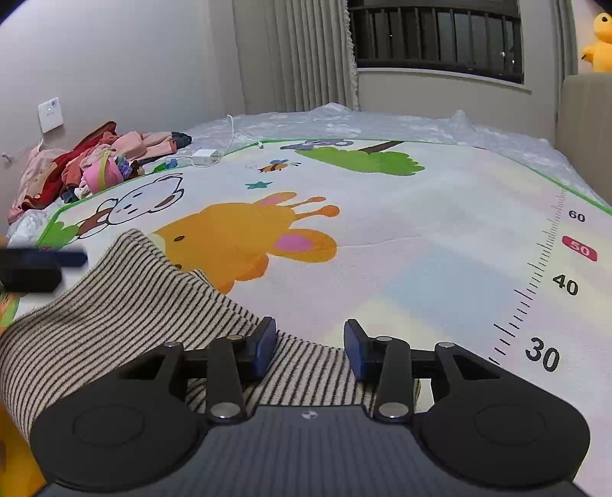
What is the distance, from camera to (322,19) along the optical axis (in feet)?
5.01

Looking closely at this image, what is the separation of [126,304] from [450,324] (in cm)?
20.4

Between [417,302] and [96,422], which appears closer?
[96,422]

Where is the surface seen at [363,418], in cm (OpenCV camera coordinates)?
(1.1, 3.2, 5.1)

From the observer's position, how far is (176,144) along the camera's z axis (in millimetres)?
877

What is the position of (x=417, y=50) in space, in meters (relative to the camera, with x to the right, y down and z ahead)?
(0.759, -1.479, 1.510)

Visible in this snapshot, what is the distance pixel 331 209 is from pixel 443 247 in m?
0.13

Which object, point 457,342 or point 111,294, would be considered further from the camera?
point 457,342

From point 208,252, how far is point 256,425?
0.26 m

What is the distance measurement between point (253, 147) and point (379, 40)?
176.4cm

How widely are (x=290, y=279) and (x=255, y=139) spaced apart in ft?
2.21

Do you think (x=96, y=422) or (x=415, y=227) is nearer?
(x=96, y=422)

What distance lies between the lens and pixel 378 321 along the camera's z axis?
19.4cm

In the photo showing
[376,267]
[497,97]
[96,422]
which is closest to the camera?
[96,422]

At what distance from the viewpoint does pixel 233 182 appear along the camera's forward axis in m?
0.47

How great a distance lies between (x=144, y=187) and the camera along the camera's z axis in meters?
0.53

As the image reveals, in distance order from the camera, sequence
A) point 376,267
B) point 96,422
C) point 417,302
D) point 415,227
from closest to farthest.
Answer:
point 96,422, point 417,302, point 376,267, point 415,227

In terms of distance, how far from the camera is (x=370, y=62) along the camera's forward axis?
1720mm

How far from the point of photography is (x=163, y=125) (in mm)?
1391

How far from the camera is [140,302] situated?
0.13m

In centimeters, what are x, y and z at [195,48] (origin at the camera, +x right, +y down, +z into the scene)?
(-73.6, -135.5, 134.4)

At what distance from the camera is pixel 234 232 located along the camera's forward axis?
306 millimetres

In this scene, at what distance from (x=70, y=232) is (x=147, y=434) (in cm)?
56.5
